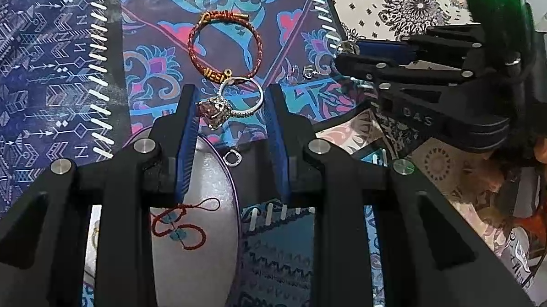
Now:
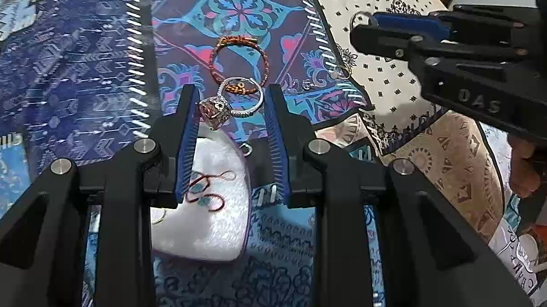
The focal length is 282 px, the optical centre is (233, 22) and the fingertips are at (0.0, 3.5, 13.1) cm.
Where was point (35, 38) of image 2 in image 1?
out of view
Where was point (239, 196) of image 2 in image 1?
[225, 226]
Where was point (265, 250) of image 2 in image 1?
[259, 287]
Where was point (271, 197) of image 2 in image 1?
[266, 219]
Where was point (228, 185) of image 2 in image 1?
[210, 215]
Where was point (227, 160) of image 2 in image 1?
[207, 183]
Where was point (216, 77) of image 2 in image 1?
[197, 63]
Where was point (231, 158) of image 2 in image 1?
[213, 178]
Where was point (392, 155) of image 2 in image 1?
[406, 157]
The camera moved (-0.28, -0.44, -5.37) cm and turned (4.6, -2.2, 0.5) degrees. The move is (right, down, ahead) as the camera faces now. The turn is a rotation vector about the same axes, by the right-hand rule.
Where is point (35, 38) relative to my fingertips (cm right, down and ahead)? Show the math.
Match in image 1: out of view, so can't triangulate
Depth ≈ 24.8 cm
Right of the camera ≈ -21.3 cm
Down from the camera ≈ 1.7 cm
Offset = (right, down, depth) - fingertips = (-21.3, 1.7, 24.8) - (0.0, 3.5, 13.1) = (-21.3, -1.8, 11.7) cm
If I closed now, would that point be between the fingertips? no
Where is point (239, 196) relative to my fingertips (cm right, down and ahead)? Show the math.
Match in image 1: (225, 226)
Lens distortion: too large to triangulate
Depth ≈ 14.5 cm
Right of the camera ≈ 0.4 cm
Down from the camera ≈ 10.4 cm
Offset = (right, down, depth) - fingertips = (0.4, 10.4, 14.5) - (0.0, 3.5, 13.1) = (0.4, 6.9, 1.4) cm
If I closed now, would that point be between the fingertips? no
